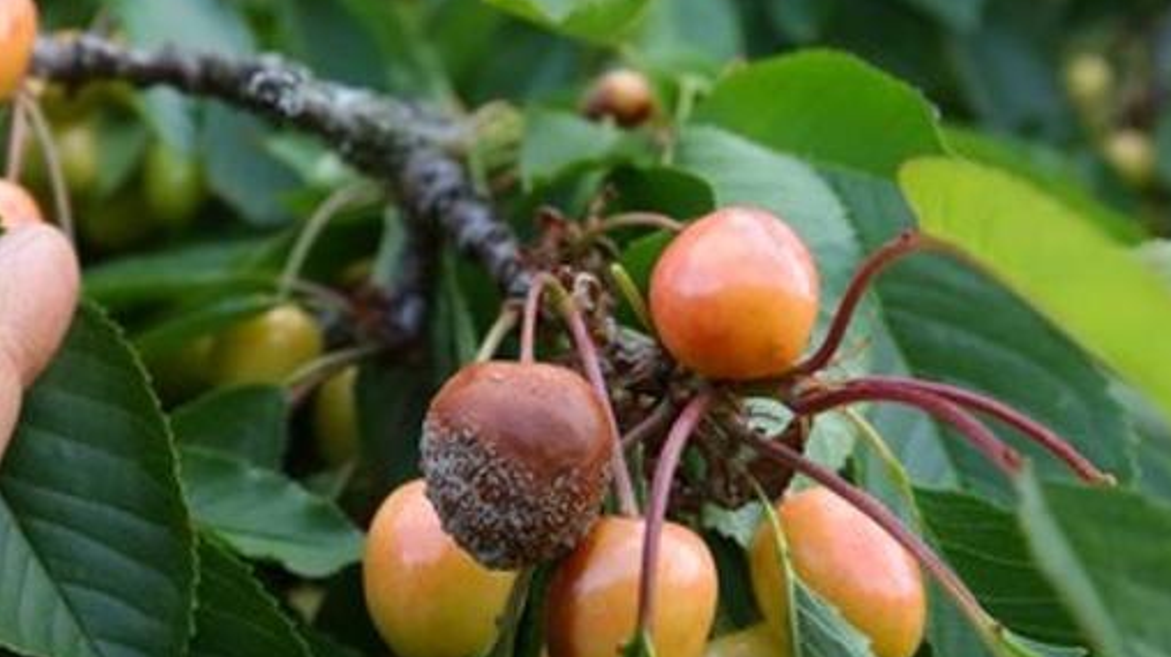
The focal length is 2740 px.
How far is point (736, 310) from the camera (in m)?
0.28
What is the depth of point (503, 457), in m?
0.27
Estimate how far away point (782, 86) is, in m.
0.37
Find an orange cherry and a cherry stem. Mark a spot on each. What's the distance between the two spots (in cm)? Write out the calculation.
Orange cherry: pixel (429, 586), depth: about 29.4 cm
Cherry stem: pixel (881, 522), depth: about 27.9 cm
Offset across the image: about 4.7 cm
Depth offset = 29.4 - 27.9 = 1.5 cm
Distance = sqrt(offset across the image^2 + depth offset^2) = sqrt(4.7^2 + 1.5^2) = 4.9 cm
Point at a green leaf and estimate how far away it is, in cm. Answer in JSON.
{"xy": [91, 542], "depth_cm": 30.8}
